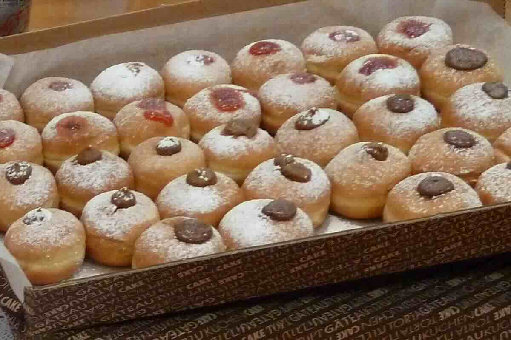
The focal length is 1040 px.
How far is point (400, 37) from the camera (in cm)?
118.4
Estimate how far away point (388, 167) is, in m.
0.985
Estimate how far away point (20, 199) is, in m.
0.951
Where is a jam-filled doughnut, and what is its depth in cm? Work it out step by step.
Location: (428, 196)
Opposite edges: (385, 204), (473, 189)
Span in the image = sqrt((473 - 385)^2 + (204 - 189)^2) = 89 px
True span: about 8.0 cm
Depth = focal length * true span / span in the image = 1040 * 8.0 / 89 = 93.5 cm
